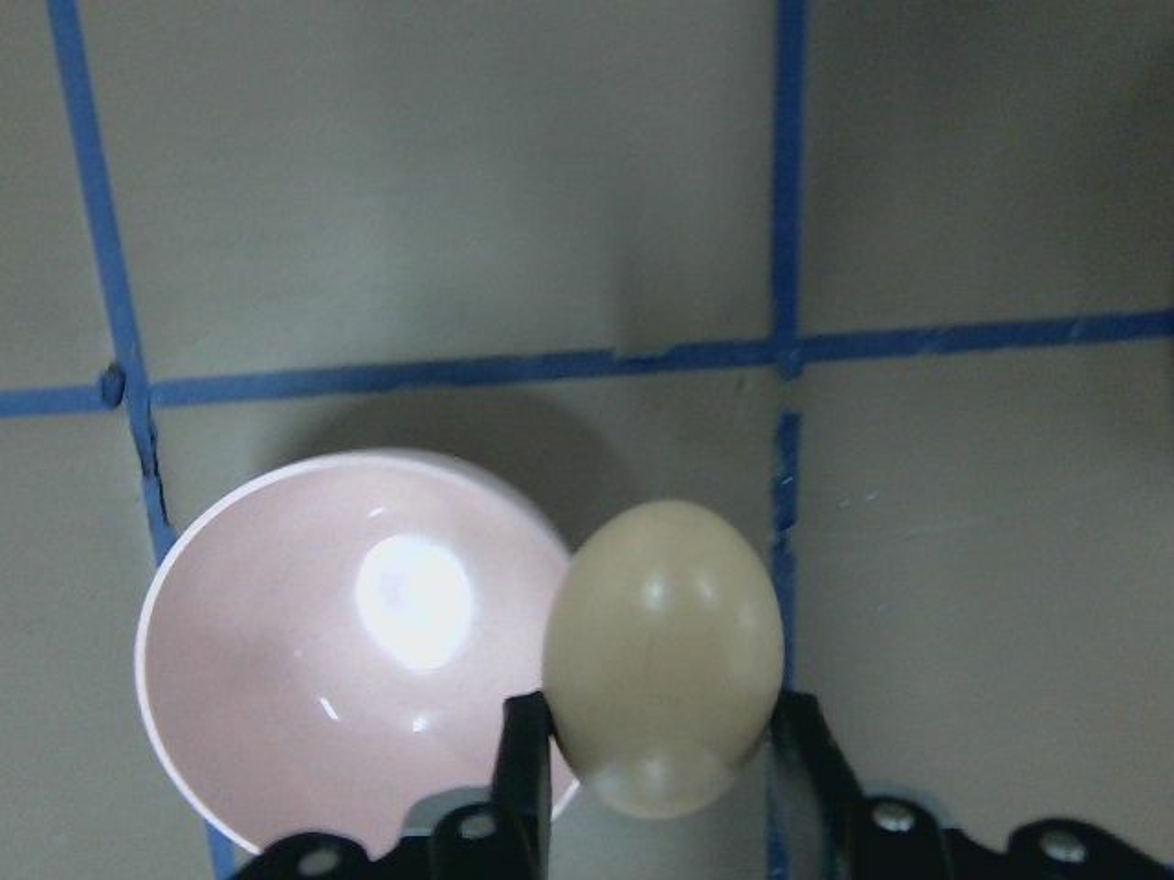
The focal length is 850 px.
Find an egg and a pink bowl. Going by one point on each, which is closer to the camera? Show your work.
Egg: at (663, 649), depth ≈ 14.0 cm
Pink bowl: at (340, 624), depth ≈ 32.2 cm
Depths: 14.0 < 32.2
Closer: egg
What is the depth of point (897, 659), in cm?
34.1
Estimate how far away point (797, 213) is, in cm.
29.5
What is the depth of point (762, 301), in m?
0.303
